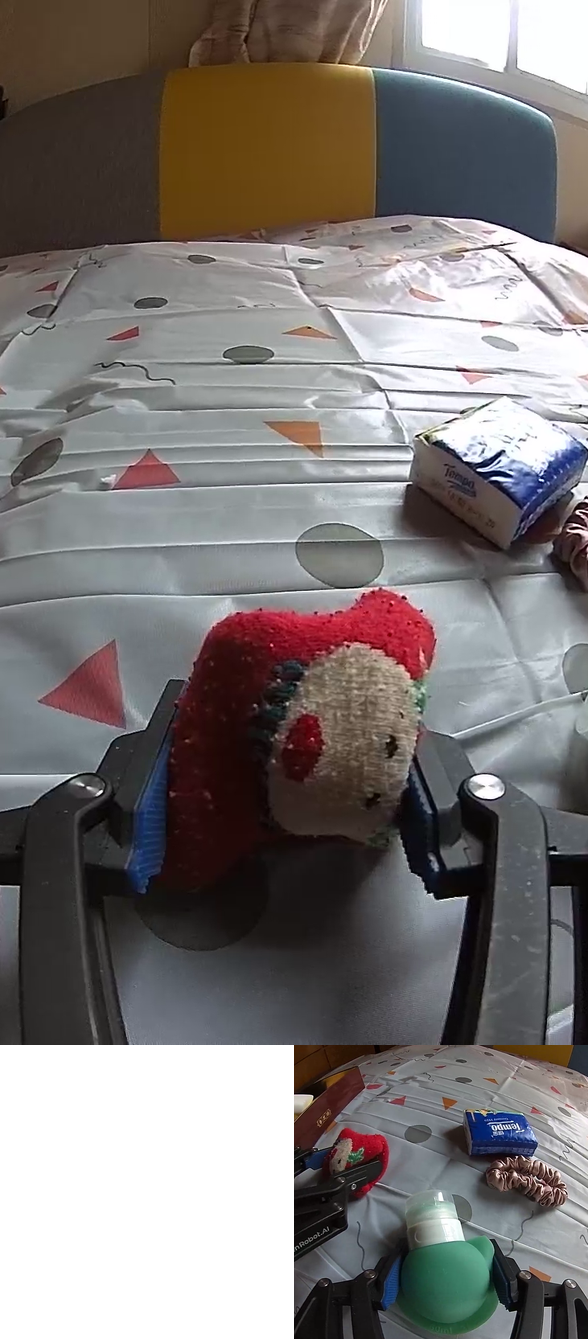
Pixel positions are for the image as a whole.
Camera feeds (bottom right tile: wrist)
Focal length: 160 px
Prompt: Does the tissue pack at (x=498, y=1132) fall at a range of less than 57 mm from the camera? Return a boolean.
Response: False

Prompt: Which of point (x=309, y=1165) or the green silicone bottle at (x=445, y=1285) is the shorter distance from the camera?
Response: The green silicone bottle at (x=445, y=1285).

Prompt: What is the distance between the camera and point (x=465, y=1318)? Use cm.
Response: Around 7.2 cm.

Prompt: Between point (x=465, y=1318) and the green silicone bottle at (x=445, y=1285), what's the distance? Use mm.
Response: Around 27 mm.

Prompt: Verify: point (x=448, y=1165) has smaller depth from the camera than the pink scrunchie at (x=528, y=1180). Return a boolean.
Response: False

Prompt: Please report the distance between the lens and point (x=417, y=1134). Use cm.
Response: Around 17.5 cm.

